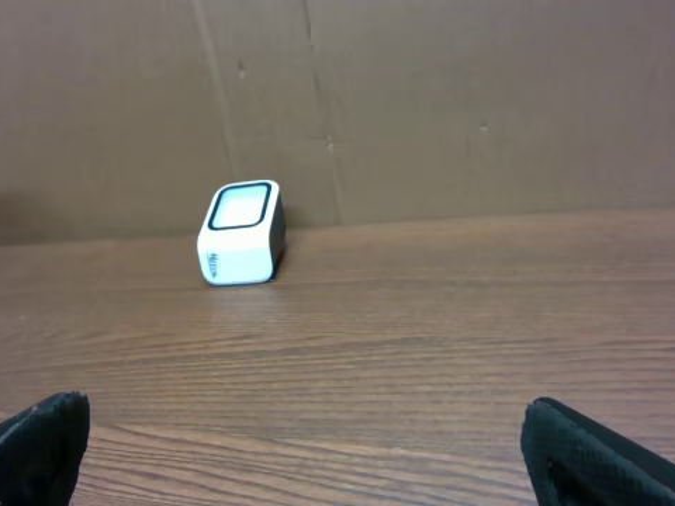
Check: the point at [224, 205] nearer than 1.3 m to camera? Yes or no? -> Yes.
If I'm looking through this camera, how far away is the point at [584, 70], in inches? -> Roughly 19.8 in.
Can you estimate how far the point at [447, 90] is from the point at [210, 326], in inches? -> Roughly 14.9 in.
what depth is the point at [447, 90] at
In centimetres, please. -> Roughly 54.1 cm.
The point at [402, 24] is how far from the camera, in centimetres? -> Roughly 51.8 cm.
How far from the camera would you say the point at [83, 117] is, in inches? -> Roughly 26.2 in.
